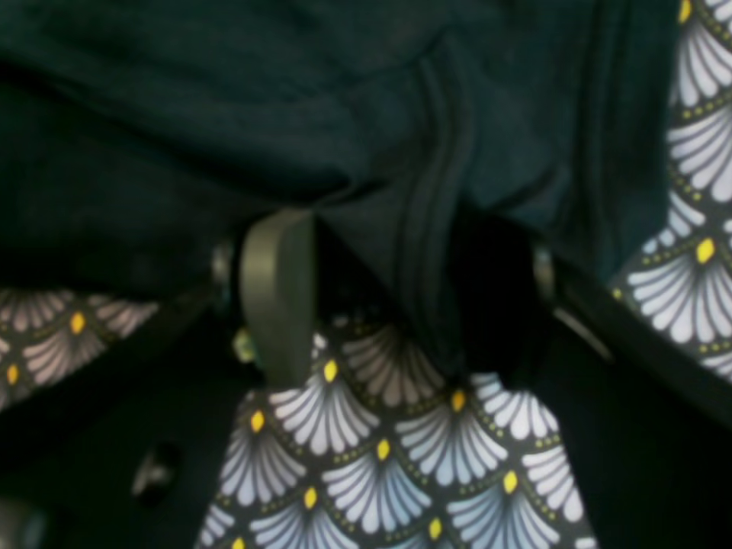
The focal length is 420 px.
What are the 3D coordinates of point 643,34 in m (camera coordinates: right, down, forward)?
(0.072, -0.062, 0.102)

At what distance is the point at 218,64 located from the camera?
111mm

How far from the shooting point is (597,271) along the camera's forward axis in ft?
0.338

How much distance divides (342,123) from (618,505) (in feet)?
0.328

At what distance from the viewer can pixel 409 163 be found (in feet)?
0.345

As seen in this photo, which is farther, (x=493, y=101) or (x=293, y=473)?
(x=293, y=473)

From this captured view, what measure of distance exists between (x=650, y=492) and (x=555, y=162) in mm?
75

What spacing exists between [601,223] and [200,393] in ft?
0.320

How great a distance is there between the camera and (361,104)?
0.107m

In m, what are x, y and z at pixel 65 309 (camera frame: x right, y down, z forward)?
(-0.089, 0.011, 0.131)

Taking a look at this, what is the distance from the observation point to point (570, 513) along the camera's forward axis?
121mm

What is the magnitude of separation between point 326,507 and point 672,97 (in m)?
0.154

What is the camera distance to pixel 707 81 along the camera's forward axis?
4.21 inches

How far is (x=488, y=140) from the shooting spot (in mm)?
102

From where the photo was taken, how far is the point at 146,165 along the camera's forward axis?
0.113 metres

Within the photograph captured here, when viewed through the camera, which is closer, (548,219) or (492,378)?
(548,219)
